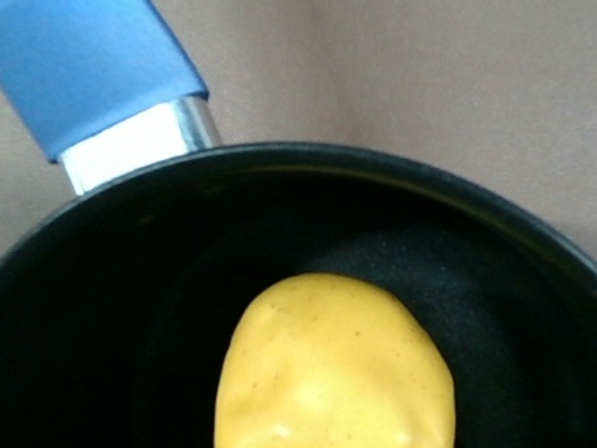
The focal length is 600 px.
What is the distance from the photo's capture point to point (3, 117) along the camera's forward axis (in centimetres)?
22.3

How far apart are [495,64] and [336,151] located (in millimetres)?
100

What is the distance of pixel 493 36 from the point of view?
0.595 ft

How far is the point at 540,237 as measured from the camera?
9.6 centimetres

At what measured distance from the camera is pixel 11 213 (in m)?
0.224

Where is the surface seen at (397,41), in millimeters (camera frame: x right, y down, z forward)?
(31, -57, 189)

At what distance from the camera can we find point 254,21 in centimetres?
20.0

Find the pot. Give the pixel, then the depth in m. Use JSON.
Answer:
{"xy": [569, 339], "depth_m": 0.163}

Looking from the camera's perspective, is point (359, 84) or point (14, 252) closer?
point (14, 252)

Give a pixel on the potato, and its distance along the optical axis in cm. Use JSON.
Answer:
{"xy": [331, 417], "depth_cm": 12.3}

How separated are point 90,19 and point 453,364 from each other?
13.4cm

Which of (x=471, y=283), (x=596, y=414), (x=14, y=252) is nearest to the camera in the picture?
(x=14, y=252)

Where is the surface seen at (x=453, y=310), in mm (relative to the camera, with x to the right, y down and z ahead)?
(47, 26, 180)

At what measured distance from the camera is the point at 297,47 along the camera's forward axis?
19.7 centimetres

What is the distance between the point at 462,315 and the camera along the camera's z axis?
0.587ft

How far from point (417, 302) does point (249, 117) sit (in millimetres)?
81

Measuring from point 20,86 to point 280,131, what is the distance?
0.088 metres

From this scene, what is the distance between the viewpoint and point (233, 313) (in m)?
0.192

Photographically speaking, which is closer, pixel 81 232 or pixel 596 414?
pixel 81 232
